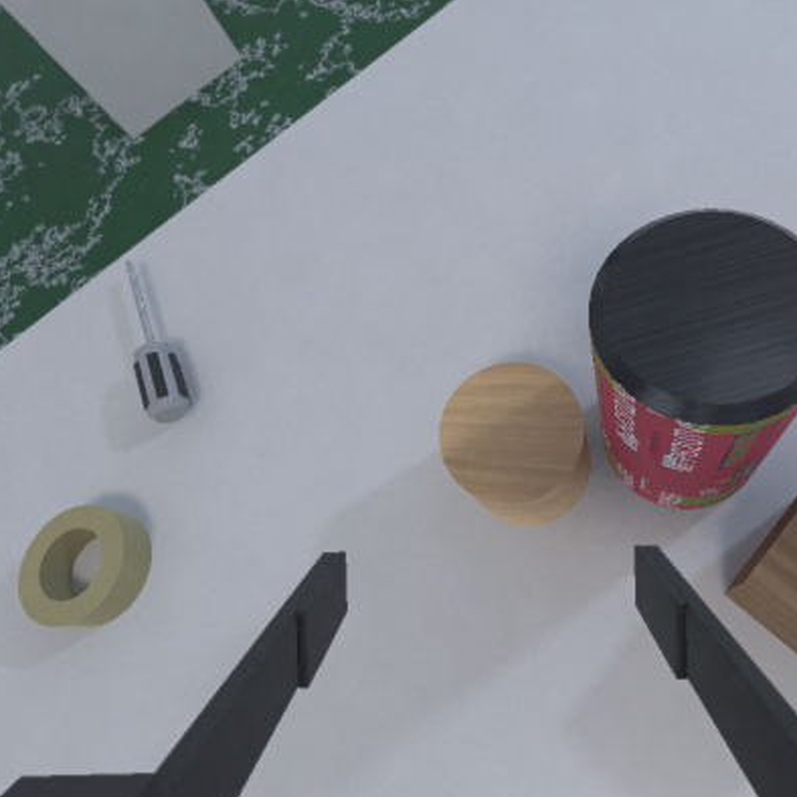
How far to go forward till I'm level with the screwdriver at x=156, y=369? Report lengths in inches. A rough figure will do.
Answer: For the fingertips to be even with the screwdriver at x=156, y=369, the arm must advance 7 in.
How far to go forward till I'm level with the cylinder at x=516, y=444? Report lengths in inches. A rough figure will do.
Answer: For the fingertips to be even with the cylinder at x=516, y=444, the arm must advance 4 in.
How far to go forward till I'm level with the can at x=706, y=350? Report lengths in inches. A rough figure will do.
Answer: For the fingertips to be even with the can at x=706, y=350, the arm must advance 1 in.
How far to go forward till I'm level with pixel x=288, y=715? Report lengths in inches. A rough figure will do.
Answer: For the fingertips to be even with pixel x=288, y=715, the arm must advance 5 in.
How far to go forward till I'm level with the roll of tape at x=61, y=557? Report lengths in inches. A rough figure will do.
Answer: For the fingertips to be even with the roll of tape at x=61, y=557, the arm must advance 7 in.
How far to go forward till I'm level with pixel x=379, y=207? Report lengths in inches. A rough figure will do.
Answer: For the fingertips to be even with pixel x=379, y=207, the arm must advance 9 in.
